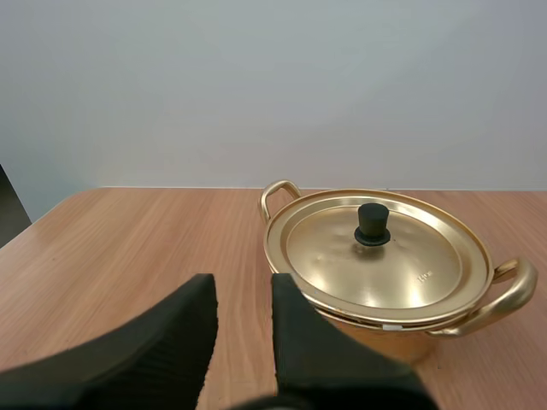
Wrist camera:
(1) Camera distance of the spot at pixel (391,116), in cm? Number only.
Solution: 44.2
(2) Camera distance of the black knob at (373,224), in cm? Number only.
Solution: 24.4
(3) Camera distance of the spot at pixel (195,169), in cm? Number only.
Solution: 49.9
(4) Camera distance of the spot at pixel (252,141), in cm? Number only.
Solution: 47.1
